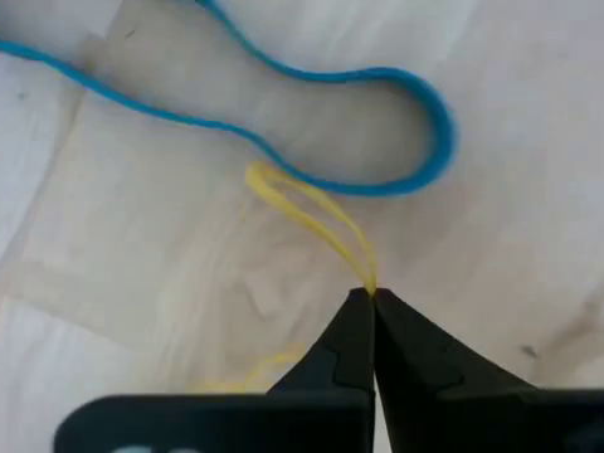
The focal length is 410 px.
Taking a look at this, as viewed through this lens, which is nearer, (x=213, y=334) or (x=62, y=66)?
(x=62, y=66)

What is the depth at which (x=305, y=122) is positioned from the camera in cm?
12.8

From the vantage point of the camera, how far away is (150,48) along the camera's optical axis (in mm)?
123

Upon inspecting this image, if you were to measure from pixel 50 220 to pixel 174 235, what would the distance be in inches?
1.52

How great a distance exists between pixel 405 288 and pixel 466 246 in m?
0.026

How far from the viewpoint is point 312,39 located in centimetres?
12.3

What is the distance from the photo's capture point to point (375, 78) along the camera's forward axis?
125 millimetres

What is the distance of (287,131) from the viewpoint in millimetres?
129

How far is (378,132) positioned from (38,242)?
0.375ft

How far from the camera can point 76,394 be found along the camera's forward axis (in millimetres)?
148

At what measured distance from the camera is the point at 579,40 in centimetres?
12.3

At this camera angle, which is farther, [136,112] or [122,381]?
[122,381]

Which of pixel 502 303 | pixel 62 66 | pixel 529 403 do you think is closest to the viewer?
pixel 529 403

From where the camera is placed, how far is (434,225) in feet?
0.445

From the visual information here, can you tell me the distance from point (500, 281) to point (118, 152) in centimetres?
13.4

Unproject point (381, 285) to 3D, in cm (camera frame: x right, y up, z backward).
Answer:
(2.8, -2.0, -14.0)

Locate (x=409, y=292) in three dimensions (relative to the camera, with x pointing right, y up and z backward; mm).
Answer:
(38, -23, -141)
